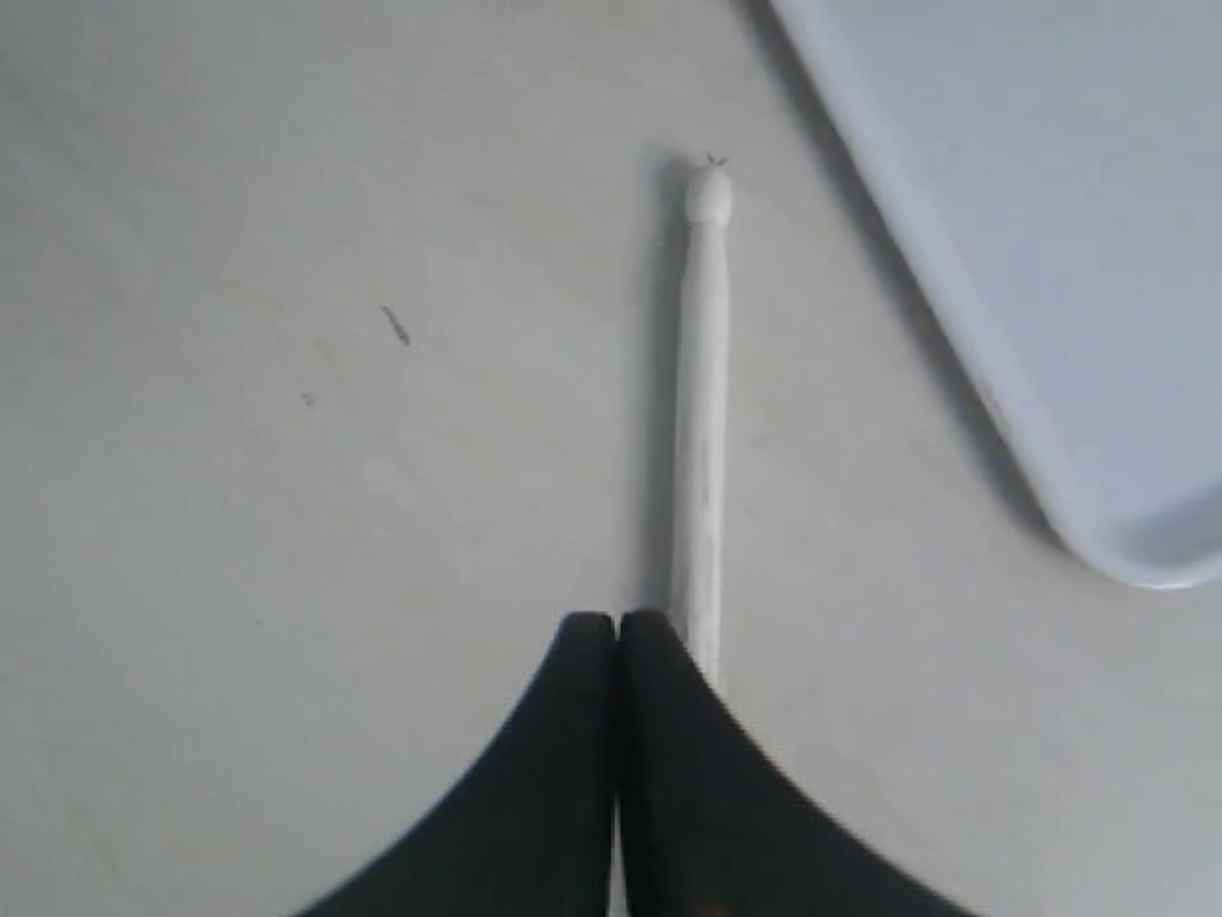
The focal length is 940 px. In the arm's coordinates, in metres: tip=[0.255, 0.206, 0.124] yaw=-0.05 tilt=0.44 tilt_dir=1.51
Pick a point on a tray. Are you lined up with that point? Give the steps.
Tray: at (1032, 230)
Where the gripper would land: (600, 579)
Offset right in the picture ~ 0.132 m
Offset up in the picture ~ 0.109 m
Picture right, in the arm's axes = (cos(yaw), sin(yaw)) = (cos(-0.05), sin(-0.05)) = (0.999, -0.050)
Picture up, in the arm's axes = (-sin(yaw), cos(yaw)) = (0.050, 0.999)
Move = offset right * picture right + offset up * picture up = 0.132 * (0.999, -0.050) + 0.109 * (0.050, 0.999) = (0.137, 0.102) m
Goal = tip + move = (0.255, 0.206) + (0.137, 0.102) = (0.392, 0.308) m
Length of the move = sqrt(0.137**2 + 0.102**2) = 0.171 m
Lined up (within 0.02 m)? 0.171 >= 0.02, so no
